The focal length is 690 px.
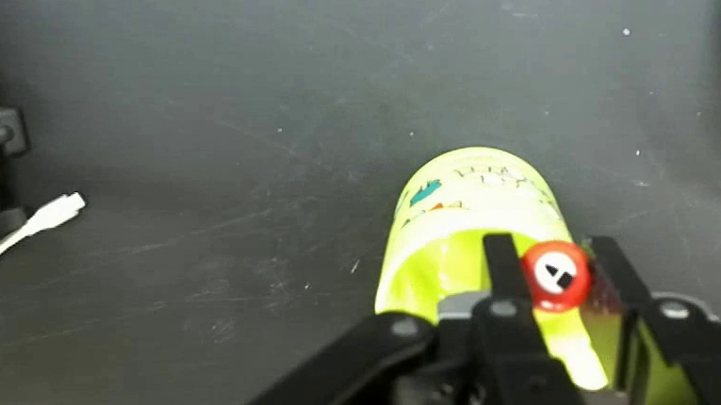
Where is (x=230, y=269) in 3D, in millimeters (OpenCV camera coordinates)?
(-70, 37, 383)

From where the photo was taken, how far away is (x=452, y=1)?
1.036 feet

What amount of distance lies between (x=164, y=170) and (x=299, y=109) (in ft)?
0.258

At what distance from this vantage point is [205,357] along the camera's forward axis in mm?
407

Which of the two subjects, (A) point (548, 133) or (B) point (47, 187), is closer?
(A) point (548, 133)

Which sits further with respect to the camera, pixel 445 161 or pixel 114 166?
pixel 114 166

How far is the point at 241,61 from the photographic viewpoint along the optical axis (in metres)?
0.339

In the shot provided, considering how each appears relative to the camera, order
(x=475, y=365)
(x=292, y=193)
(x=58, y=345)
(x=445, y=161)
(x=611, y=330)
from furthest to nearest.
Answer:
(x=58, y=345), (x=292, y=193), (x=445, y=161), (x=611, y=330), (x=475, y=365)

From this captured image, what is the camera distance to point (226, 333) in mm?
399

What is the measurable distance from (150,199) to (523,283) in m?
0.275

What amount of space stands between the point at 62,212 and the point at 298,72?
0.145 meters

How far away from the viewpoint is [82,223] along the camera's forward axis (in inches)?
15.09

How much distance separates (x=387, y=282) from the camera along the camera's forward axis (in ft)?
0.871

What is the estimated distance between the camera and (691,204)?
33.7cm

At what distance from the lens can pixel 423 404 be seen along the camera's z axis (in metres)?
0.119

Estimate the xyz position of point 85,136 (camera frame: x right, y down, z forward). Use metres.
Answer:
(-0.137, -0.033, 0.364)

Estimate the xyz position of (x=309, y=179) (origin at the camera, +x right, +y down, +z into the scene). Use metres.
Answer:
(-0.025, -0.012, 0.358)

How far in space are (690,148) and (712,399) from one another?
26.8 cm

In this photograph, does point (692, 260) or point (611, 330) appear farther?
point (692, 260)

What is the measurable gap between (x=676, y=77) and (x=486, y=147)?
9.5 centimetres

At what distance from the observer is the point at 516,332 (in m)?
0.118

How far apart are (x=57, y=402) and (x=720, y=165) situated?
15.65 inches

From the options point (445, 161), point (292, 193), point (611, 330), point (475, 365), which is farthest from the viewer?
point (292, 193)
